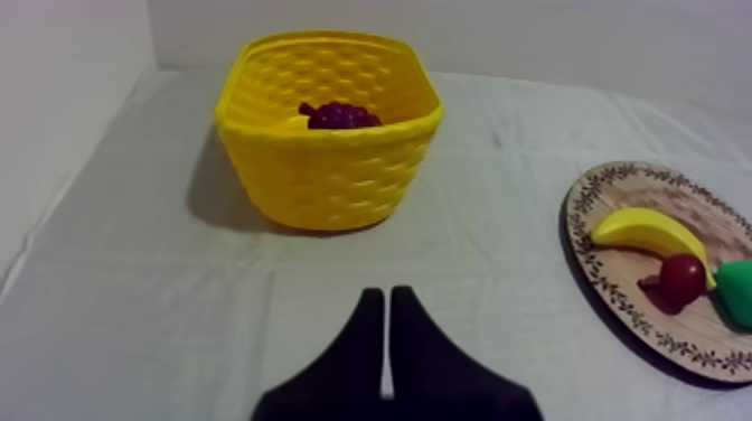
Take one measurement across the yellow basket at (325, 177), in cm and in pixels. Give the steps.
Real size ≈ 17.1 cm
Edge pixels: (218, 131), (434, 131)
Size in the image = 434 − 218 = 216 px
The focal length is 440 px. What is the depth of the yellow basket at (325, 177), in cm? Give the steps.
Distance from the camera = focal length × real size ÷ size in the image = 440 × 17.1 ÷ 216 = 34.8 cm
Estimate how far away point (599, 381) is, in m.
0.291
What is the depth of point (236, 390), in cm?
27.6
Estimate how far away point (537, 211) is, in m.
0.437
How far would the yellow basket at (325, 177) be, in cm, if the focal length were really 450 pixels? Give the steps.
Distance from the camera = focal length × real size ÷ size in the image = 450 × 17.1 ÷ 216 = 35.6 cm
